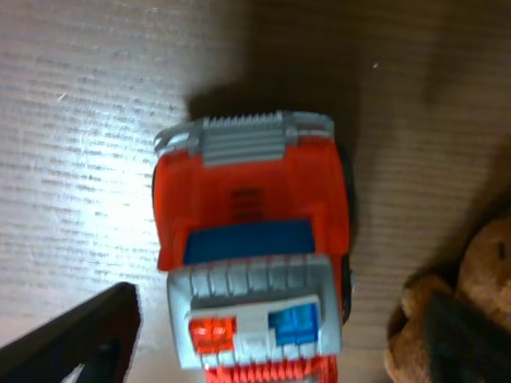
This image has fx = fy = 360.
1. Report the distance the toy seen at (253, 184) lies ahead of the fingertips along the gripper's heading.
1.5 centimetres
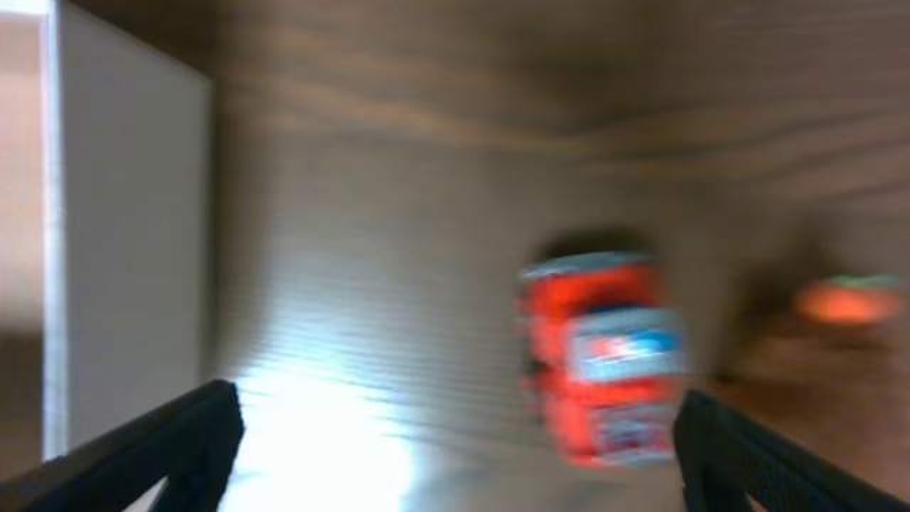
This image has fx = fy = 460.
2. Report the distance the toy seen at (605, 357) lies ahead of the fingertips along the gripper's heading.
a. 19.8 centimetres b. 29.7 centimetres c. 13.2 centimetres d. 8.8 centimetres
d. 8.8 centimetres
